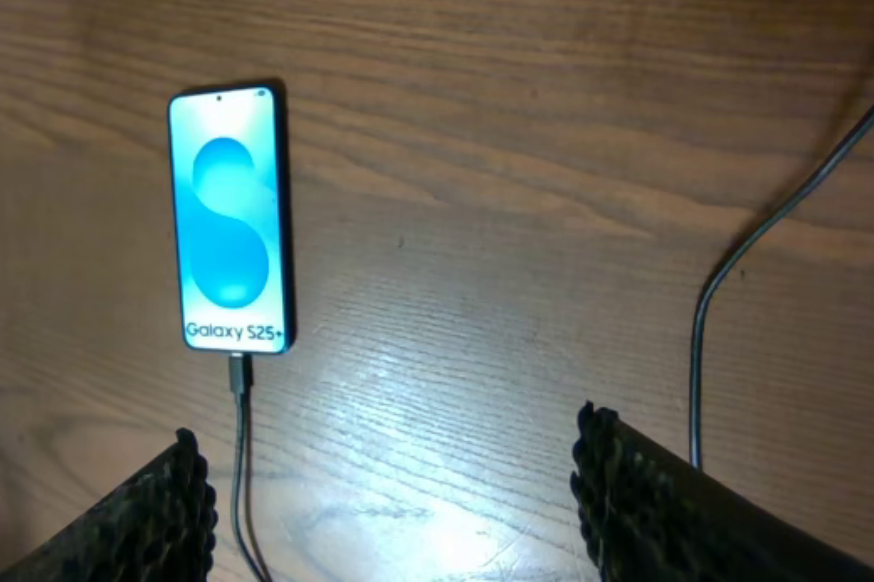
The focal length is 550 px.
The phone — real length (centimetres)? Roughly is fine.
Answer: Around 16 cm.
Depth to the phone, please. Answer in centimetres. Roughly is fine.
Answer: Around 32 cm.
